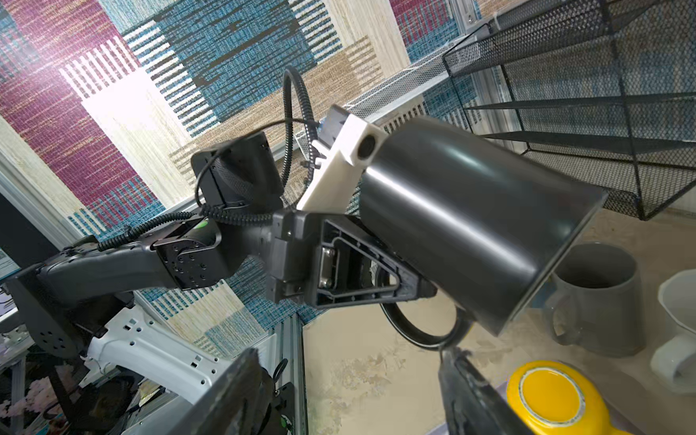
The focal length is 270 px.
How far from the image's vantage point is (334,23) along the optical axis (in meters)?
0.596

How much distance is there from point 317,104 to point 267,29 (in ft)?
0.575

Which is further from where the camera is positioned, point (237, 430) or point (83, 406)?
point (83, 406)

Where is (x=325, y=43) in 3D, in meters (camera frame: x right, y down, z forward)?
(-0.051, -0.371, 0.603)

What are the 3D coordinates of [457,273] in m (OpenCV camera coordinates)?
(0.052, 0.025, 0.128)

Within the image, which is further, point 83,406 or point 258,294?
point 83,406

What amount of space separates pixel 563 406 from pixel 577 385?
0.024 m

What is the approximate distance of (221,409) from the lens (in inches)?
2.69

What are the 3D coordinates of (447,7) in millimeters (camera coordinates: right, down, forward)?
(240, -476, 635)

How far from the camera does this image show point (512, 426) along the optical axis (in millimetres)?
62

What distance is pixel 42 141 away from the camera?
0.547 meters

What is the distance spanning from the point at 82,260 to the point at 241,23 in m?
0.504

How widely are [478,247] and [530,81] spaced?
0.644 m

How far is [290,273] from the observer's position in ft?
0.637

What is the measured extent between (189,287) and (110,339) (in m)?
0.181

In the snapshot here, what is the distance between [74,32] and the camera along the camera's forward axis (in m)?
0.508

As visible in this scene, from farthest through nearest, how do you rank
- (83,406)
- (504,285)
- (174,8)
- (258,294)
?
(83,406)
(258,294)
(174,8)
(504,285)

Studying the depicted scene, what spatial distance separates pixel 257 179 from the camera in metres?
0.248

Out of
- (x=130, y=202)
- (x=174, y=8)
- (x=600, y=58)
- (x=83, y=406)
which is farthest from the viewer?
(x=83, y=406)

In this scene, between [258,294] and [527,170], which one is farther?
[258,294]

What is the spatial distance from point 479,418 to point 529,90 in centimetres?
71.5

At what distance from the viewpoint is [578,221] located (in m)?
0.102

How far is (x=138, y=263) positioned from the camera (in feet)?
0.938
